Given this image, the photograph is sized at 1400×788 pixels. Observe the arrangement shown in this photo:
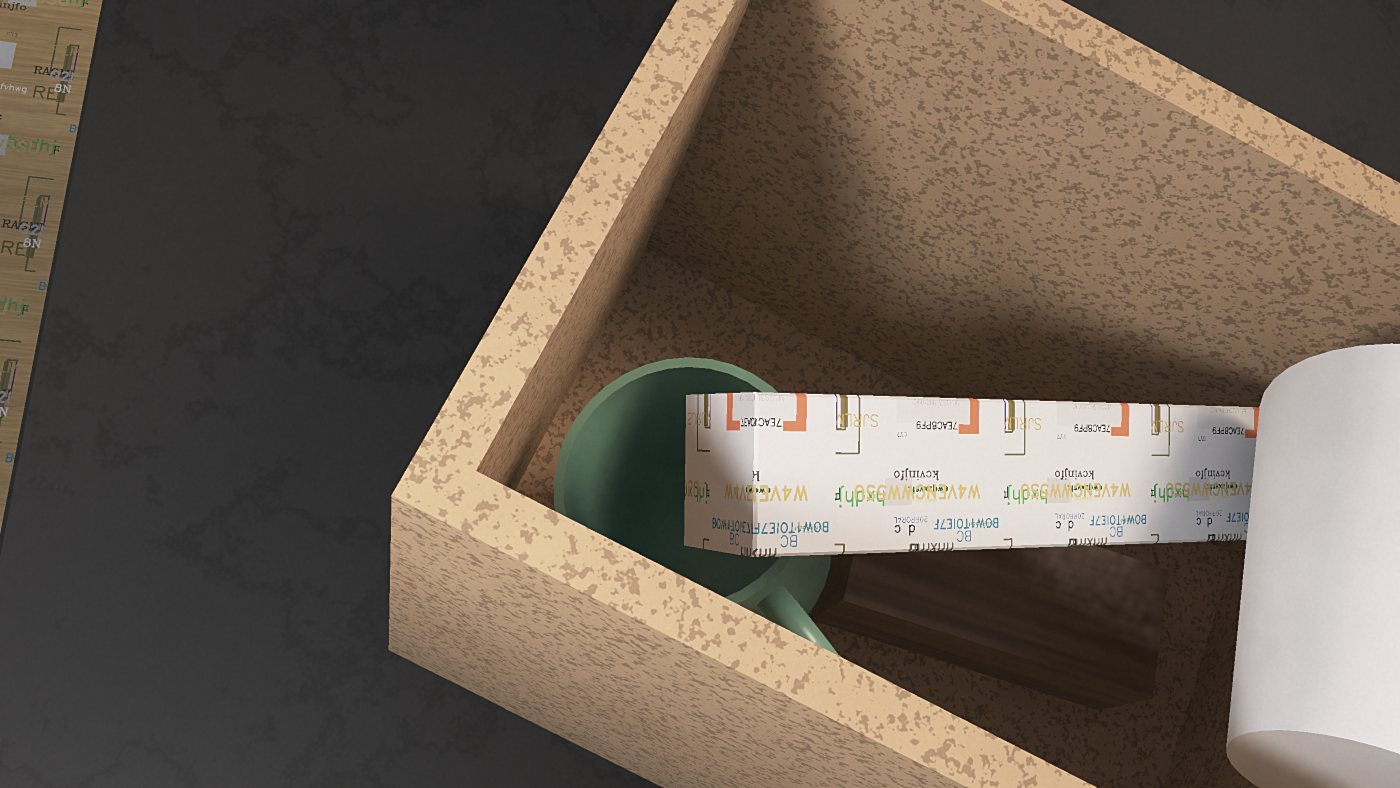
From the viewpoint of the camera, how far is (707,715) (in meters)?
0.34

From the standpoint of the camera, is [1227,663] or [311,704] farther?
[1227,663]

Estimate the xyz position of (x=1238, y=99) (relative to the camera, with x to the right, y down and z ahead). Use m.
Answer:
(0.144, -0.079, 0.366)

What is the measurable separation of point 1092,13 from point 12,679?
1.753ft

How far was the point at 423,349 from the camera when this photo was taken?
52.5cm

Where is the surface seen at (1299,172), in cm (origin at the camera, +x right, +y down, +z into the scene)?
(15.9, -5.9, 36.2)

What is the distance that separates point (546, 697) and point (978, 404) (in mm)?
164

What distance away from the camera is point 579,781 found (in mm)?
486

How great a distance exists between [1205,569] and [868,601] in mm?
168

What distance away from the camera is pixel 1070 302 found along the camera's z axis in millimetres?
460

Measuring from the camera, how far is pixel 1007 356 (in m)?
0.51

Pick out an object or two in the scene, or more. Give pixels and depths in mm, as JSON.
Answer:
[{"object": "box", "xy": [959, 473], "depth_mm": 365}]

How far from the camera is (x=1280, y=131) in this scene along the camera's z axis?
14.37 inches

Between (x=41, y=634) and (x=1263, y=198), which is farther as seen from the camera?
(x=41, y=634)

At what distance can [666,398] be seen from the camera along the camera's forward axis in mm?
433

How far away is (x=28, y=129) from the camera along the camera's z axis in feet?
4.04

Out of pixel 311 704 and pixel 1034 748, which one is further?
pixel 1034 748

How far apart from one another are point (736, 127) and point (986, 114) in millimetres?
93
